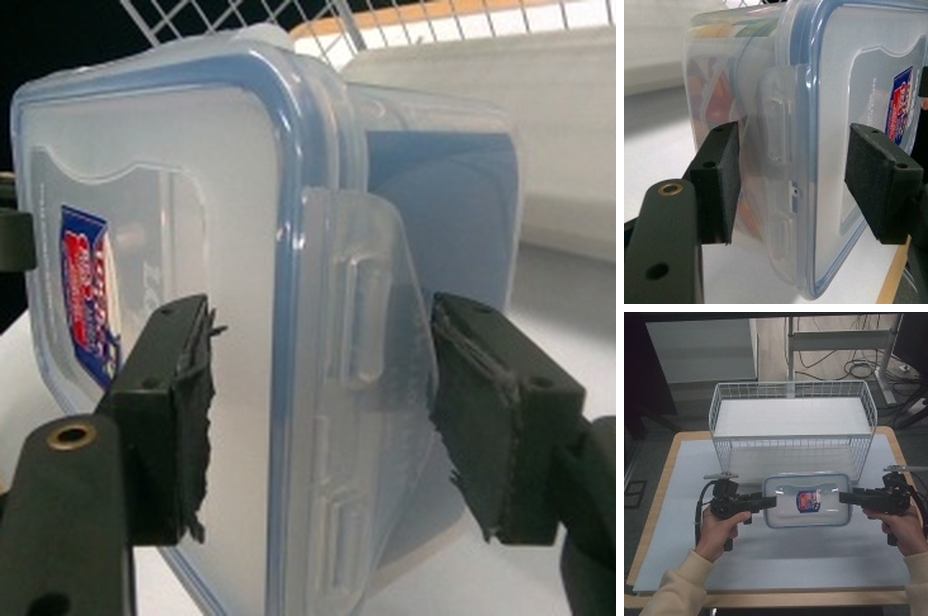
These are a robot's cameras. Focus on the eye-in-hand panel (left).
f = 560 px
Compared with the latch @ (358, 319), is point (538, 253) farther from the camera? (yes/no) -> yes
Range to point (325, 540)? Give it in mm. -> approximately 95 mm
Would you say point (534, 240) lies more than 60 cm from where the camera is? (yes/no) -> no
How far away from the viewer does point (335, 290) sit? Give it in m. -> approximately 0.085 m
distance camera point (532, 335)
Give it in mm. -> approximately 256 mm
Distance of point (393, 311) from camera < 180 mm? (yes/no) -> yes
